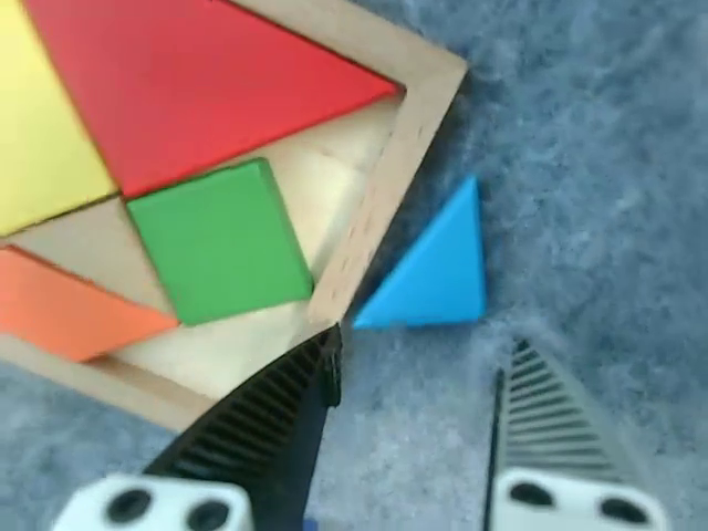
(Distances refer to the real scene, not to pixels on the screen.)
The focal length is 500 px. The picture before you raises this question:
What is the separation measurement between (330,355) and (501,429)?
4.4cm

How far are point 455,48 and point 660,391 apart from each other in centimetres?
10.6

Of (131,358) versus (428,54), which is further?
(131,358)

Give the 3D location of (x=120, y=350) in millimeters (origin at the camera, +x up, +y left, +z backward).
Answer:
(-24, 68, -146)

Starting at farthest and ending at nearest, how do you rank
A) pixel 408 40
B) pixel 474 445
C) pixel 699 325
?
1. pixel 474 445
2. pixel 699 325
3. pixel 408 40

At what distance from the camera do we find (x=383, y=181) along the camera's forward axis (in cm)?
11.5

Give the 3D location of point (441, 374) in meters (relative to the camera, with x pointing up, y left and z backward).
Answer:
(-0.031, -0.025, -0.142)

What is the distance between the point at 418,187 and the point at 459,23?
0.121ft

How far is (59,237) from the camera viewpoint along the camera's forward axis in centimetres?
12.7

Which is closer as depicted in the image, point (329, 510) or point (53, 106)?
point (53, 106)

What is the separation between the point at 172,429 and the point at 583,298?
5.03 inches

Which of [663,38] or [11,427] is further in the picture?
[11,427]

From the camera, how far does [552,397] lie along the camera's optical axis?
0.314 ft

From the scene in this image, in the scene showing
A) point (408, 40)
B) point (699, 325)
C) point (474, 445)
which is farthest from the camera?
point (474, 445)

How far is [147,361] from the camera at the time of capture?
147 mm

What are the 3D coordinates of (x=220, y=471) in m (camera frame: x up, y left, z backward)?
(-0.035, 0.022, -0.084)

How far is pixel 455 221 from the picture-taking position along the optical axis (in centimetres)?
11.6

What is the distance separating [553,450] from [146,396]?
115 mm

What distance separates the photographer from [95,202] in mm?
125

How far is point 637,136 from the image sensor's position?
0.114m

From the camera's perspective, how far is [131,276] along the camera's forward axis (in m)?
0.130

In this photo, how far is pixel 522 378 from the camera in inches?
4.01
